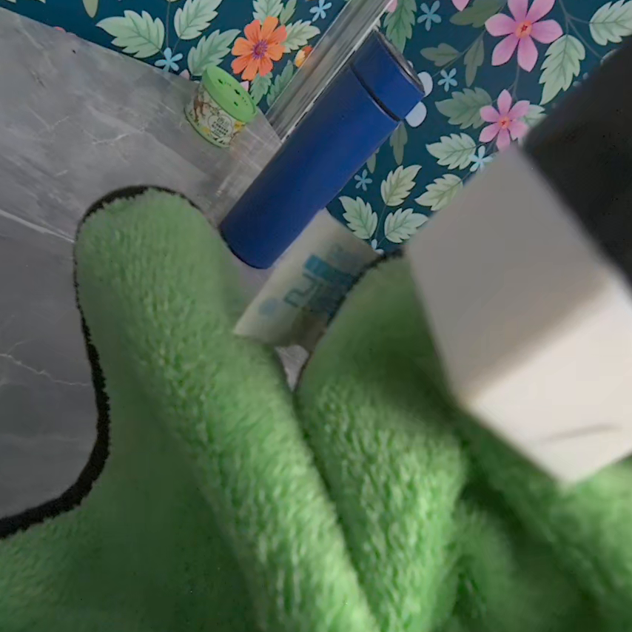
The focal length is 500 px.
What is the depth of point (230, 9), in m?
0.59
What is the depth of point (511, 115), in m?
0.65
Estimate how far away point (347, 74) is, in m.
0.41
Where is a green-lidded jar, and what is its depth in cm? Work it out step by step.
Pixel: (220, 109)
Endpoints: (197, 130), (238, 84)
Size in pixels = √((238 - 197)² + (130 - 84)²) = 62 px
Physical size ≈ 6.9 cm
Distance = focal length · physical size / size in pixels = 500 · 6.9 / 62 = 55.6 cm
